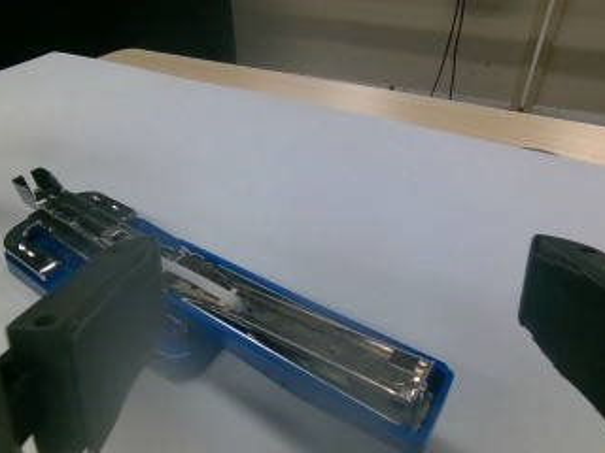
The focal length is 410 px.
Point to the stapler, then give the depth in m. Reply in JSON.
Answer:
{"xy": [282, 327], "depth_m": 0.128}

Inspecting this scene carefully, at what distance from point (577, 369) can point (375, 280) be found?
11.2 cm

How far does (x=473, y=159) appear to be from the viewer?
0.26 meters

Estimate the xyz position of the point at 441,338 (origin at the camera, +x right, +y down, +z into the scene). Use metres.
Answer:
(0.054, 0.044, 0.159)

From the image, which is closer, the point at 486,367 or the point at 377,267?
the point at 486,367

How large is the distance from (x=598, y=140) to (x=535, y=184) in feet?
0.39

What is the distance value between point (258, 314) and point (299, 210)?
0.10 metres

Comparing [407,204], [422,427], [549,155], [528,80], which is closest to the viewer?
[422,427]

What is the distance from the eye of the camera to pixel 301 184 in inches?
9.73

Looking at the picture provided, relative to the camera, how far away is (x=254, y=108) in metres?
0.34

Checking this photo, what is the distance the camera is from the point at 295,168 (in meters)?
0.26

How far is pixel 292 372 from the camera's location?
0.396 ft

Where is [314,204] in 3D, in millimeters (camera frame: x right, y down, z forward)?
(7, -12, 231)

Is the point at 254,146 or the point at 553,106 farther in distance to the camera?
the point at 553,106

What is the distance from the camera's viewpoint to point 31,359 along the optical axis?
2.38 inches

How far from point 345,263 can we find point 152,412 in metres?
0.10

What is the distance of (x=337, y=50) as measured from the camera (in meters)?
1.42

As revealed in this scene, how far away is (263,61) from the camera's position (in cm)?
159.1
